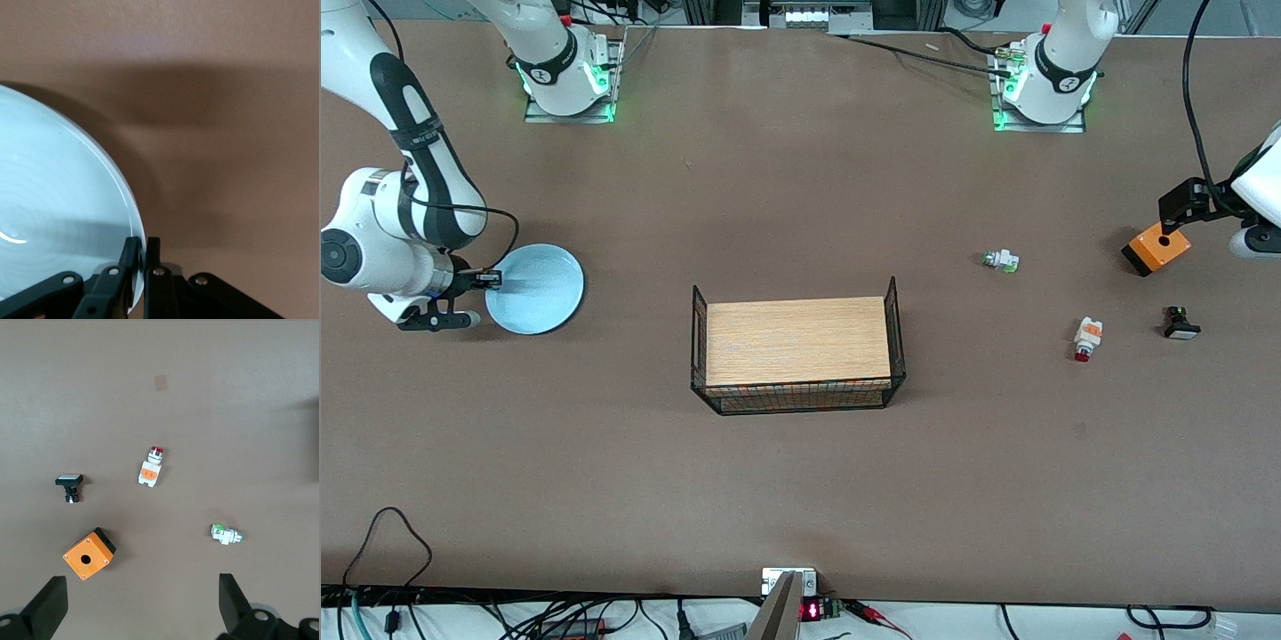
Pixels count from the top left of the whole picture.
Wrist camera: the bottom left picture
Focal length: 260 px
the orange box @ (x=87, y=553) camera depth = 53.8 centimeters.
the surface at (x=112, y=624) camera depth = 64.3 centimeters.
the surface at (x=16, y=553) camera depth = 62.2 centimeters.
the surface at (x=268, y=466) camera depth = 53.7 centimeters.
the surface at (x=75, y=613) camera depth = 64.4 centimeters.
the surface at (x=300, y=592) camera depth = 58.8 centimeters.
